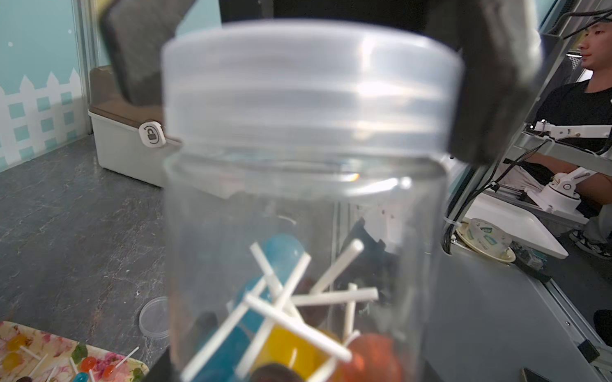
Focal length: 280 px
<question>How far away from the viewer does the spot at <200, 290> sit?
A. 60mm B. 43mm</question>
<answer>A</answer>
<question>How far away from the viewer does the spot at <83, 47> sit?
A. 657mm B. 1181mm C. 366mm</question>
<answer>A</answer>
<question>How far away from the viewer does the spot at <33, 190> sit?
A. 1295mm B. 511mm C. 321mm D. 814mm</question>
<answer>B</answer>
<question>How far away from the viewer does the spot at <507, 164> sit?
A. 665mm B. 1416mm</question>
<answer>A</answer>
